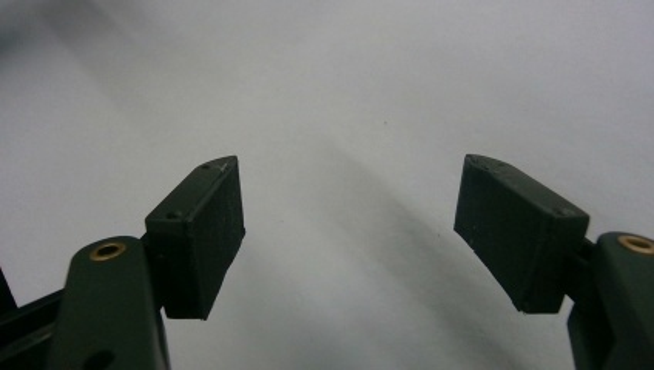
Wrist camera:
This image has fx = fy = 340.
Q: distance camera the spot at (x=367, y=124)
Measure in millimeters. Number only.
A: 162
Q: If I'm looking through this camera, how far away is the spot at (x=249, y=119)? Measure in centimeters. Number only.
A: 18
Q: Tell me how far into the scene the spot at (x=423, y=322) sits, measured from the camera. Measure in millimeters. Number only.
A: 121
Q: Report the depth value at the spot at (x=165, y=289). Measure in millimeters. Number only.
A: 73
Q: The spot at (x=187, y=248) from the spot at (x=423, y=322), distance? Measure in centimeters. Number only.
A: 9
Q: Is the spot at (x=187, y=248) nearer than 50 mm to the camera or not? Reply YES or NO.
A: NO
